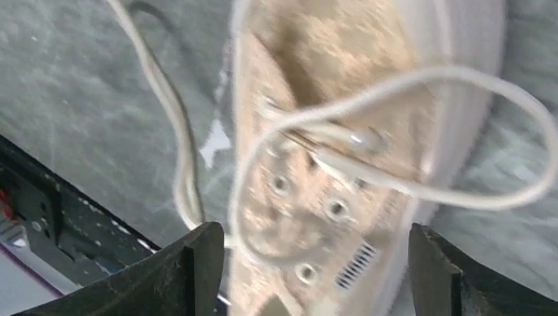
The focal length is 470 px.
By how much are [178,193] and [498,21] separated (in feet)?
0.752

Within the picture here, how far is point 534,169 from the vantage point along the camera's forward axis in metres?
0.184

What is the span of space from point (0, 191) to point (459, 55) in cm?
43.4

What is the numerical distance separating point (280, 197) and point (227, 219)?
0.409 ft

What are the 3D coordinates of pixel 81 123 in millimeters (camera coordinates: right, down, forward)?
(-139, -24, 350)

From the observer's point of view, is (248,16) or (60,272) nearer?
(248,16)

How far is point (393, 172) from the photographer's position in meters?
0.168

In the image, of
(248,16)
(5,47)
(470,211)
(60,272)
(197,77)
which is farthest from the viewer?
(60,272)

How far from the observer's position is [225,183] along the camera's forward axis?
29.4cm

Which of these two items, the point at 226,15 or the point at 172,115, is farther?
the point at 172,115

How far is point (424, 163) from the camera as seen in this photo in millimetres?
167

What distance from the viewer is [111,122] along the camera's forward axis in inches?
12.98

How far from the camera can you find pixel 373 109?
0.520ft

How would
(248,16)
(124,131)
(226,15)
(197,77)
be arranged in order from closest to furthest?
(248,16)
(226,15)
(197,77)
(124,131)

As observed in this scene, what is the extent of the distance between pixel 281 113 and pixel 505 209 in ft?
0.363

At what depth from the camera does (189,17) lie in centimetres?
25.1

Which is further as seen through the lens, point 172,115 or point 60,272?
point 60,272

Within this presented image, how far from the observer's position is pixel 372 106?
15.8 centimetres

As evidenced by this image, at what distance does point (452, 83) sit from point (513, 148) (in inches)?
2.24

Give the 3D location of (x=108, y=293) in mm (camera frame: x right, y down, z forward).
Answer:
(-33, 26, 93)

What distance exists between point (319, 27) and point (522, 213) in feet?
0.391

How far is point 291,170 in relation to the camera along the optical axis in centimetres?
18.6

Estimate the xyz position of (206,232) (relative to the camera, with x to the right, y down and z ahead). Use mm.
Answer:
(-21, 22, 138)
